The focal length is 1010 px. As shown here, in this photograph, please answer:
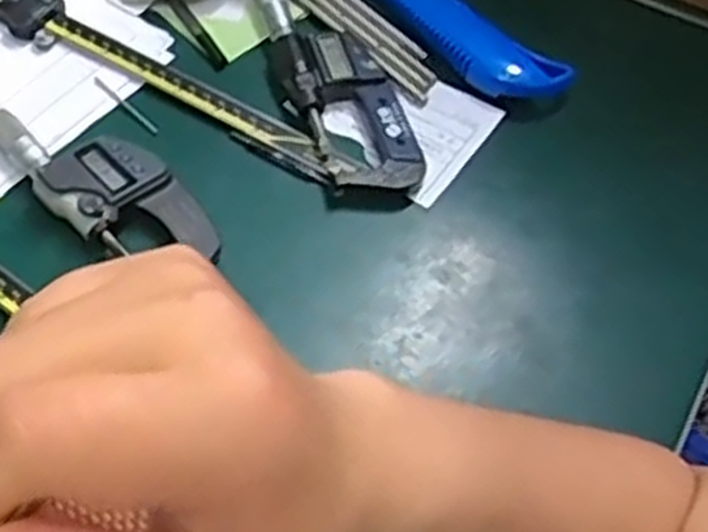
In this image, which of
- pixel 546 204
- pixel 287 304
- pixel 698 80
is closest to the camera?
pixel 287 304

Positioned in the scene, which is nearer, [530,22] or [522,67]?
[522,67]

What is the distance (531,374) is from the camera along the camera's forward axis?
1.572ft

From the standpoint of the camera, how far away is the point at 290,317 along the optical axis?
469 millimetres

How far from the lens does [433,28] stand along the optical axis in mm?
563

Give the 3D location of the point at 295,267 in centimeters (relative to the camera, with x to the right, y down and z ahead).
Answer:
(-2.8, 0.1, 48.0)

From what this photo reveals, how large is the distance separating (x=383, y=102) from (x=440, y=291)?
109 mm

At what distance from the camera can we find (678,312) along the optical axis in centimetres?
50.2

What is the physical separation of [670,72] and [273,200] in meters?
0.273

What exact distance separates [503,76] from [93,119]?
222 millimetres

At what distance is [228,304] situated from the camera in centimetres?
19.9

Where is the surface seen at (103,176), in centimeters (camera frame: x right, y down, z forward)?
(-12.3, -4.4, 48.2)

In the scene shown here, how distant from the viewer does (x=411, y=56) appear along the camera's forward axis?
563 millimetres

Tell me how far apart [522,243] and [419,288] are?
0.063m

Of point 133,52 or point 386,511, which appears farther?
point 133,52

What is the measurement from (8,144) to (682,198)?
35.2 centimetres

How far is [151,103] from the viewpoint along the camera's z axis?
0.531m

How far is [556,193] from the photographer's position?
53.6cm

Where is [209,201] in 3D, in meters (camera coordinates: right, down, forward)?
(-0.072, -0.032, 0.496)

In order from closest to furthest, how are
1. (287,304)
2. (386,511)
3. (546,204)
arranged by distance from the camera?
1. (386,511)
2. (287,304)
3. (546,204)

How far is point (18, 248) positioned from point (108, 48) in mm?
136

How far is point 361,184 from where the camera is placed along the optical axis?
51.1 cm

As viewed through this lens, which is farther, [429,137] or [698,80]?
[698,80]
